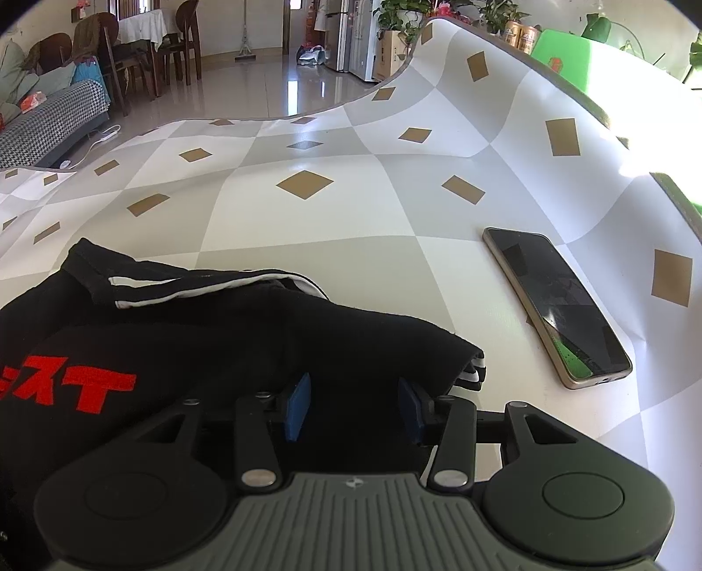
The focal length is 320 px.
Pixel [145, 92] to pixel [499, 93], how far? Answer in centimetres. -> 279.7 cm
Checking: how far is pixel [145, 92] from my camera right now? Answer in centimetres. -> 182.9 cm
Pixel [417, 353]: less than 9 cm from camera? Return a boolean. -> false
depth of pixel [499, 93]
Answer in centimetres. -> 34.3 cm
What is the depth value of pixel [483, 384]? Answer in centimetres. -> 17.5 cm
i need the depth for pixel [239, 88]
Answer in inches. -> 76.6 in
